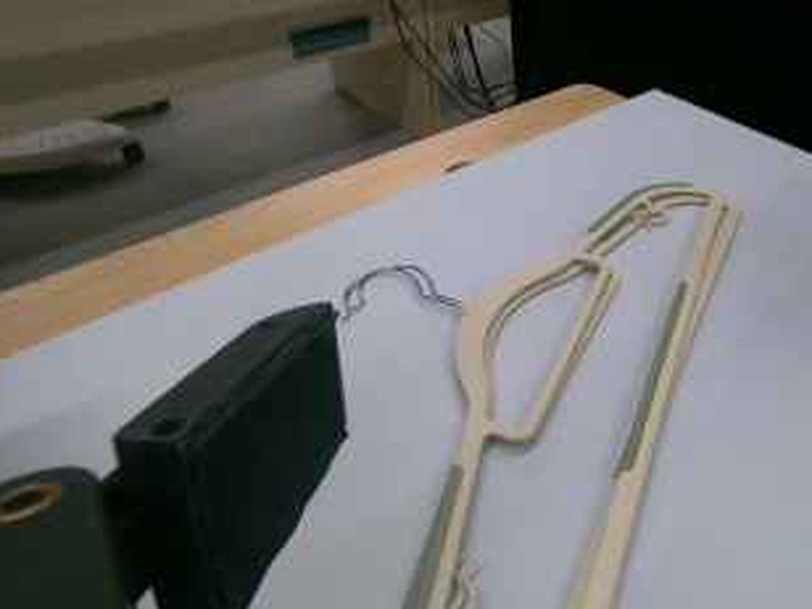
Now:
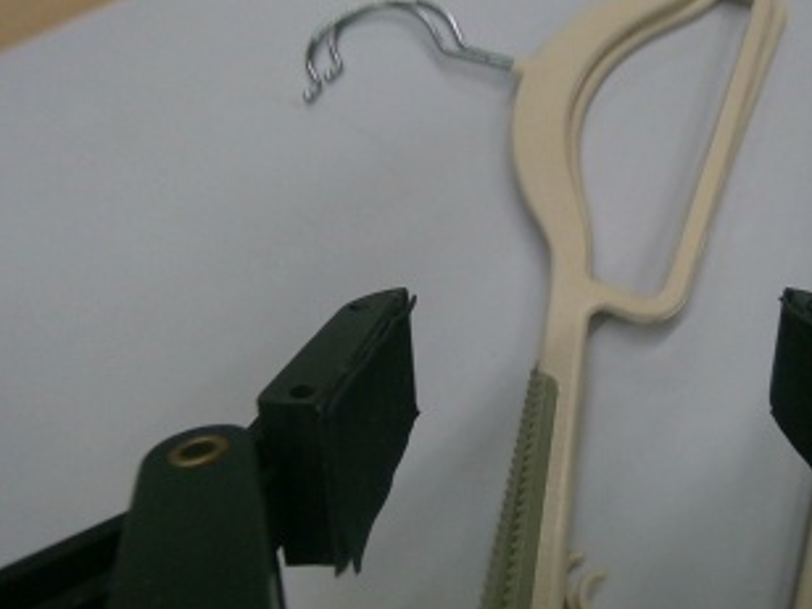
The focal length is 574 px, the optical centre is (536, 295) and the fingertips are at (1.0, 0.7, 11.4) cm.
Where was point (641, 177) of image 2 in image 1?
[525, 367]
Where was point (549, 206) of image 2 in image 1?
[470, 381]
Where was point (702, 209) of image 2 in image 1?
[555, 384]
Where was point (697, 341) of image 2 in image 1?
[546, 455]
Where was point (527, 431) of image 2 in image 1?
[444, 493]
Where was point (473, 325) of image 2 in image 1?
[421, 443]
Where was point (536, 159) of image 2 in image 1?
[466, 356]
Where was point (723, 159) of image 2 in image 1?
[571, 358]
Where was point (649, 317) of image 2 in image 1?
[517, 439]
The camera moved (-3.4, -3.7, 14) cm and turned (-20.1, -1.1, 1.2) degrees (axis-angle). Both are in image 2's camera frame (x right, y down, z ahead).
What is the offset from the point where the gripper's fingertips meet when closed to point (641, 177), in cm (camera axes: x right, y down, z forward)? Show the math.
Match in image 1: (525, 367)
Lens distortion: small
Without the rotation = (525, 367) rotated by (20.1, 1.1, -1.2) degrees = (535, 163)
Parallax in x = 535 − 641 = -106 px
Pixels from centre = 535 − 536 = -1 px
Depth = (focal length × move right − pixels from centre × move ahead) ÷ parallax = (574 × (-3.4) − (-1) × 14) ÷ (-106) = (-1951.6 − (-14)) ÷ (-106) = -1937.6 ÷ (-106) = 18.3 cm
Right of the camera = (x − centre x) × depth ÷ focal length = (641 − 536) × 18.3 ÷ 574 = 3.3 cm
Down from the camera = (y − centre y) × depth ÷ focal length = (177 − 295) × 18.3 ÷ 574 = -3.8 cm
From the fingertips = (right, down, depth) − fingertips = (3.3, -3.8, 18.3) − (1.0, 0.7, 11.4) = (2.3, -4.5, 6.9) cm
Between the fingers? no
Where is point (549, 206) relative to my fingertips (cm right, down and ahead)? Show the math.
Match in image 1: (470, 381)
Lens distortion: small
Without the rotation = (470, 381) rotated by (20.1, 1.1, -1.2) degrees = (480, 179)
Parallax in x = 480 − 549 = -69 px
Pixels from centre = 480 − 536 = -56 px
Depth = (focal length × move right − pixels from centre × move ahead) ÷ parallax = (574 × (-3.4) − (-56) × 14) ÷ (-69) = (-1951.6 − (-784)) ÷ (-69) = -1167.6 ÷ (-69) = 16.9 cm
Right of the camera = (x − centre x) × depth ÷ focal length = (549 − 536) × 16.9 ÷ 574 = 0.4 cm
Down from the camera = (y − centre y) × depth ÷ focal length = (206 − 295) × 16.9 ÷ 574 = -2.6 cm
From the fingertips = (right, down, depth) − fingertips = (0.4, -2.6, 16.9) − (1.0, 0.7, 11.4) = (-0.6, -3.3, 5.5) cm
Between the fingers? no
